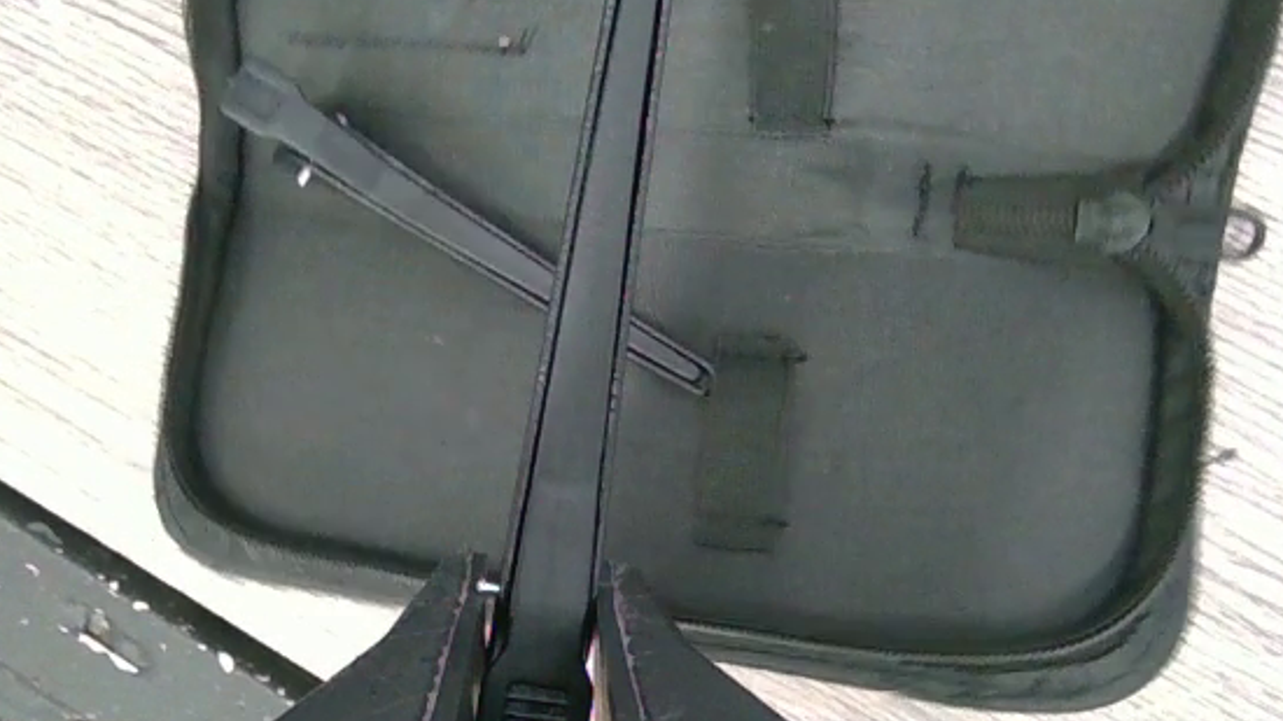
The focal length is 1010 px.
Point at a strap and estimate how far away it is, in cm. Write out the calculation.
Pixel: (745, 425)
Edges: (737, 548), (758, 337)
Span in the image = sqrt((758 - 737)^2 + (548 - 337)^2) = 212 px
Physical span: about 4.6 cm
Distance = focal length * physical span / span in the image = 1010 * 4.6 / 212 = 21.9 cm
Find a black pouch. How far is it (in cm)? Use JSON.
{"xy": [964, 80], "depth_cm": 20.0}
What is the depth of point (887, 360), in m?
0.210
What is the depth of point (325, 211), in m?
0.230
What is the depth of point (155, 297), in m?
0.249
